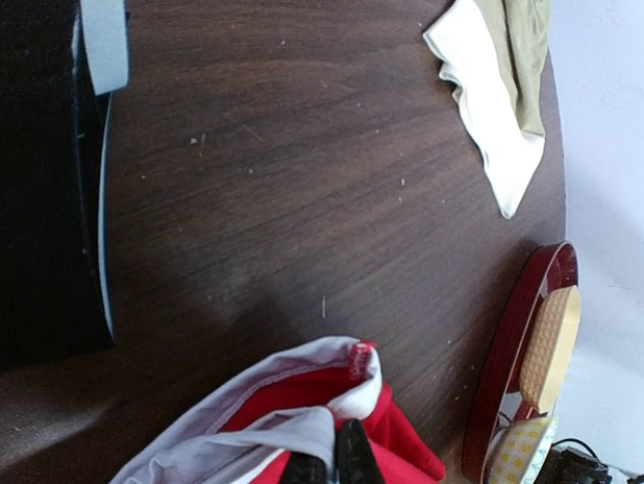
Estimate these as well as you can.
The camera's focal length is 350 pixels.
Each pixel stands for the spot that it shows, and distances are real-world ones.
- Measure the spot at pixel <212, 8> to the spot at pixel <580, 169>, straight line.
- ~53.4 centimetres.
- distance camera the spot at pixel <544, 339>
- ~28.9 centimetres.
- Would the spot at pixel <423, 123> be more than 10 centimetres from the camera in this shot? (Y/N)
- Y.
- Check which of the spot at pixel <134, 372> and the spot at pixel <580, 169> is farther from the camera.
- The spot at pixel <580, 169>.
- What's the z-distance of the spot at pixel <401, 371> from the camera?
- ~17.8 centimetres.
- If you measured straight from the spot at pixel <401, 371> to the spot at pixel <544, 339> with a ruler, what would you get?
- ~21.0 centimetres.
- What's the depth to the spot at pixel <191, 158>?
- ~9.9 centimetres.
